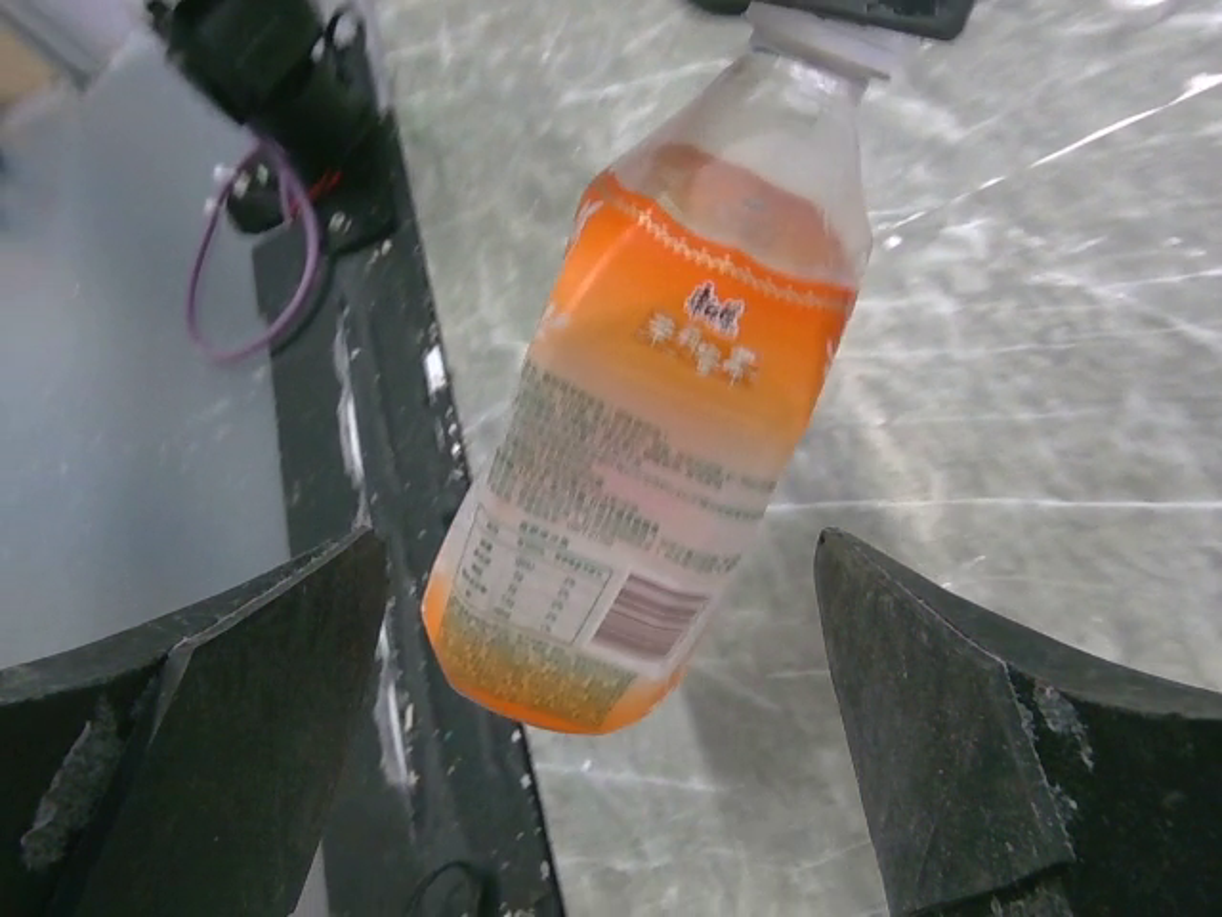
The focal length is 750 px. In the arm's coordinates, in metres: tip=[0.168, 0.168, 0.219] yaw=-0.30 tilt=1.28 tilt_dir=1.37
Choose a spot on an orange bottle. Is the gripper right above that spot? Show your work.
Orange bottle: at (657, 440)
Where the gripper would land: (605, 553)
Error right in the image: about 0.016 m
Error up in the image: about 0.017 m
Image right, in the arm's axes = (cos(yaw), sin(yaw)) = (cos(-0.30), sin(-0.30)) = (0.955, -0.296)
Image up, in the arm's axes = (-sin(yaw), cos(yaw)) = (0.296, 0.955)
Move = error right * image right + error up * image up = 0.016 * (0.955, -0.296) + 0.017 * (0.296, 0.955) = (0.020, 0.011) m
Target = tip + move = (0.168, 0.168) + (0.020, 0.011) = (0.188, 0.179) m
Distance to move = sqrt(0.020^2 + 0.011^2) = 0.023 m
Lined up (within 0.02 m)? 0.023 >= 0.02, so no
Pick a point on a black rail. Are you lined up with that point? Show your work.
Black rail: at (384, 325)
Where the gripper would land: (605, 553)
Error right in the image: about -0.224 m
Error up in the image: about 0.216 m
Image right, in the arm's axes = (cos(yaw), sin(yaw)) = (cos(-0.30), sin(-0.30)) = (0.955, -0.296)
Image up, in the arm's axes = (-sin(yaw), cos(yaw)) = (0.296, 0.955)
Move = error right * image right + error up * image up = -0.224 * (0.955, -0.296) + 0.216 * (0.296, 0.955) = (-0.150, 0.273) m
Target = tip + move = (0.168, 0.168) + (-0.150, 0.273) = (0.018, 0.441) m
Distance to move = sqrt((-0.150)^2 + 0.273^2) = 0.311 m
Lined up (within 0.02 m)? 0.311 >= 0.02, so no
